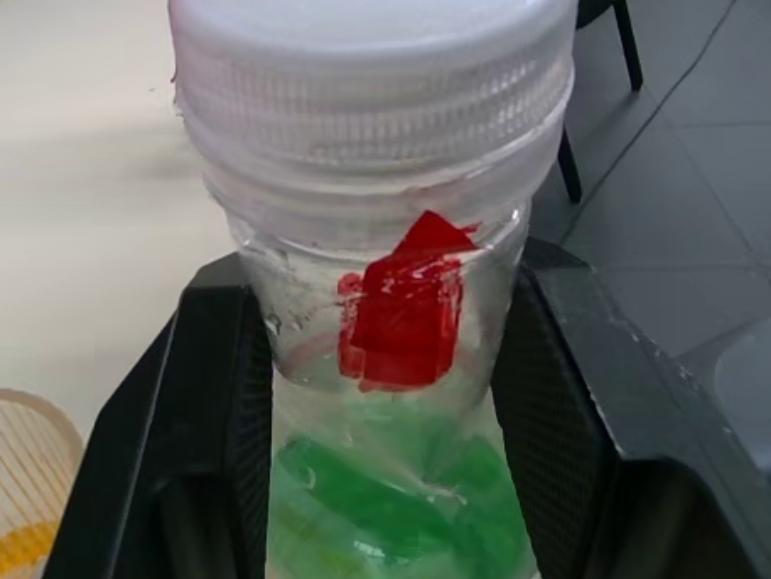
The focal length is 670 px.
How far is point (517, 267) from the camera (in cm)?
7.2
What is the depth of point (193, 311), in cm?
7.3
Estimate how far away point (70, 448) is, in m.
0.148
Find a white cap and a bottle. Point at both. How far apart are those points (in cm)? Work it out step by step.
White cap: at (380, 95), depth: about 5.3 cm
Bottle: at (447, 7), depth: about 5.6 cm
Offset across the image: about 1.0 cm
Depth offset = 5.6 - 5.3 = 0.3 cm
Total distance = sqrt(offset across the image^2 + depth offset^2) = sqrt(1.0^2 + 0.3^2) = 1.0 cm
